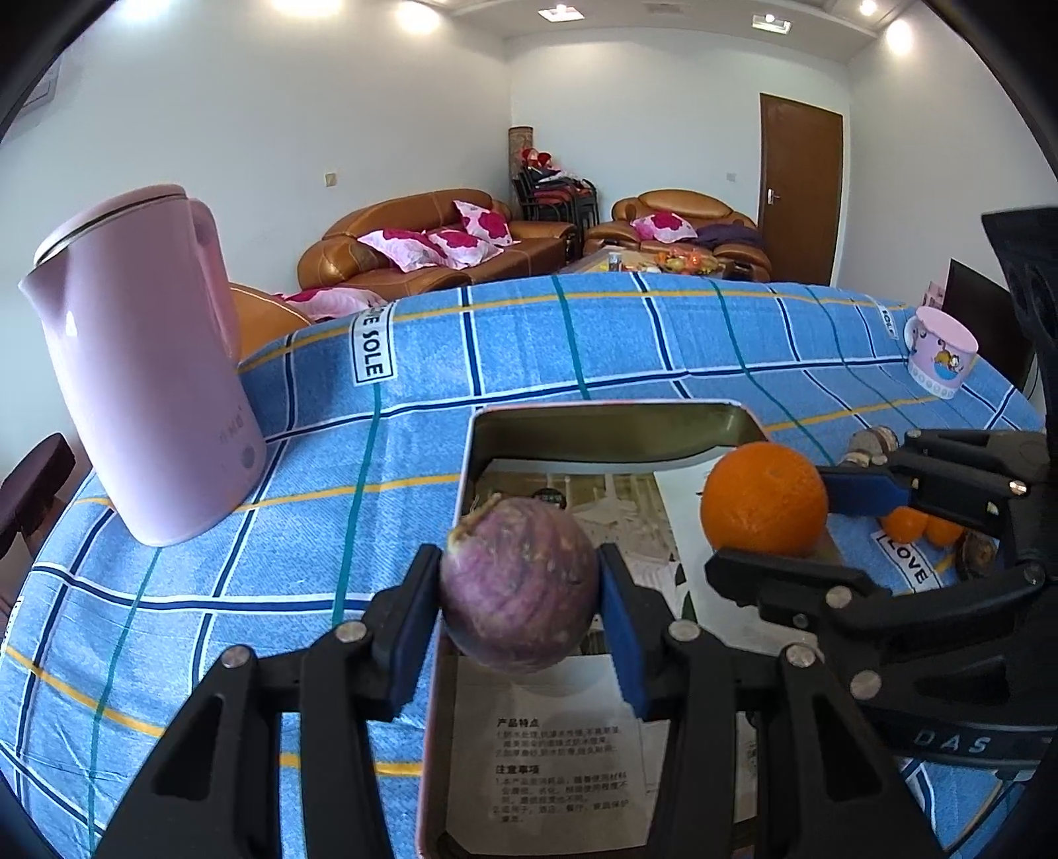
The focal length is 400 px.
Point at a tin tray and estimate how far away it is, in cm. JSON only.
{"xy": [598, 423], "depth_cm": 21.0}
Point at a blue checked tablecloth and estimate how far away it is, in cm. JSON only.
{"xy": [595, 344], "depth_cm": 30.8}
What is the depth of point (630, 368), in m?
0.308
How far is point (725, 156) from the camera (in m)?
2.732
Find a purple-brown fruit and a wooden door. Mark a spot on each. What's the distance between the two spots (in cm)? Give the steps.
Purple-brown fruit: pixel (519, 585), depth ~ 8.9 cm
Wooden door: pixel (800, 192), depth ~ 259.4 cm
Offset across the image ~ 377.9 cm
Depth offset = 259.4 - 8.9 = 250.5 cm
Straight-line distance = sqrt(offset across the image**2 + depth offset**2) = sqrt(377.9**2 + 250.5**2) = 453.4 cm
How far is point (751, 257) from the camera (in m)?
2.497
